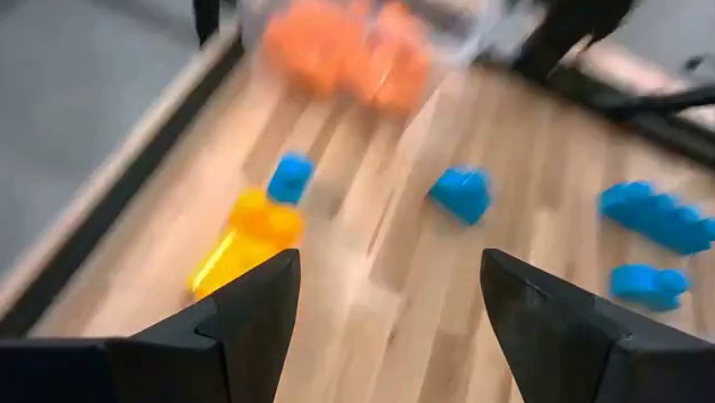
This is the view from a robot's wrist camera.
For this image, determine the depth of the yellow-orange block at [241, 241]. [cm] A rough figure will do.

31

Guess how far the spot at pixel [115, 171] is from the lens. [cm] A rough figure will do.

34

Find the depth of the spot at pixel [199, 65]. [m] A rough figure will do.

0.42

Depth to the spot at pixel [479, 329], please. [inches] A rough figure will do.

15

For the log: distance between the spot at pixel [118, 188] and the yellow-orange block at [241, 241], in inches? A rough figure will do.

5

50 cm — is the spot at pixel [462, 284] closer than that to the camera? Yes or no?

Yes.

